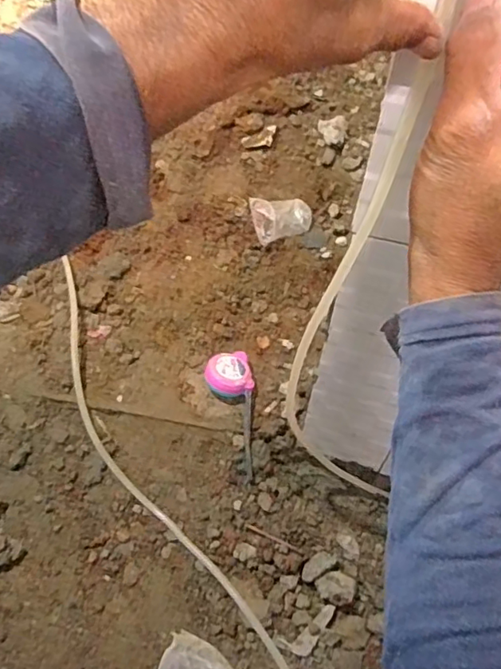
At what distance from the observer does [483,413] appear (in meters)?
0.263

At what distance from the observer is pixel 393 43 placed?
11.12 inches

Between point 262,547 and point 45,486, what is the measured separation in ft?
1.003

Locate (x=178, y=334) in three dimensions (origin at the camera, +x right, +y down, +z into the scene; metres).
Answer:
(-0.112, 0.000, 0.884)

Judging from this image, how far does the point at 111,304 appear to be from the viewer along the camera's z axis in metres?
0.914

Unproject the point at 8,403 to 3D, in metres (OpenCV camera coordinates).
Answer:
(-0.345, 0.098, 0.811)

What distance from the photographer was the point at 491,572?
0.844 ft

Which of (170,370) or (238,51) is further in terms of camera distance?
(170,370)

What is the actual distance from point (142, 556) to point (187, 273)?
45.6 cm

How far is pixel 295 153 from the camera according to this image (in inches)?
41.21

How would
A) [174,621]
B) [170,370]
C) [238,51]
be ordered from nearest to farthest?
[238,51] → [174,621] → [170,370]

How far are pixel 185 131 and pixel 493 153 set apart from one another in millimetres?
916

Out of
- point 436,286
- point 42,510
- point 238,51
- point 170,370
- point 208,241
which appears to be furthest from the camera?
point 208,241

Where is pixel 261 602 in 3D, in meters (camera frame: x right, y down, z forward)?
(0.014, 0.330, 0.683)

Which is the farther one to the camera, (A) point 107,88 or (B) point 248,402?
(B) point 248,402

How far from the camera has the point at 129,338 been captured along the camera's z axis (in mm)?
875

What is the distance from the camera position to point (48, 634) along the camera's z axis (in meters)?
0.686

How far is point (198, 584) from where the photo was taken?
0.702 m

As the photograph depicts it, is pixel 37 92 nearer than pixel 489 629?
Yes

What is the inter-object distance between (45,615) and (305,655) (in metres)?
0.325

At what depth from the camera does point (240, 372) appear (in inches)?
31.60

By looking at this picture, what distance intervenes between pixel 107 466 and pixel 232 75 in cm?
63.9

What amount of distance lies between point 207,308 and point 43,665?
53.1cm
